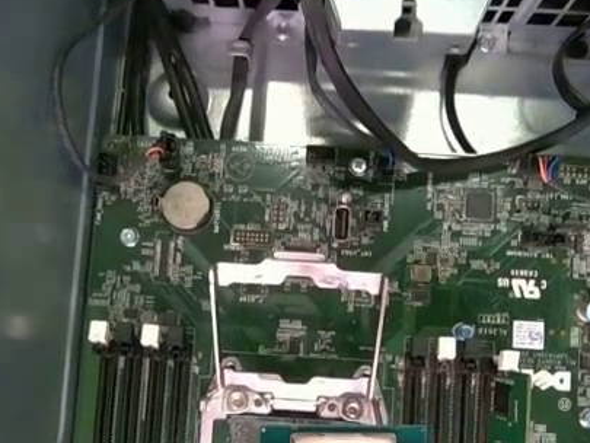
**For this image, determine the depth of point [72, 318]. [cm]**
23.4 cm.

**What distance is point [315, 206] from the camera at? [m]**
0.246 m.

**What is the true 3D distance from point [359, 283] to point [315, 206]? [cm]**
3.8 cm.

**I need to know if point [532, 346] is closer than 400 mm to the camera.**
Yep.

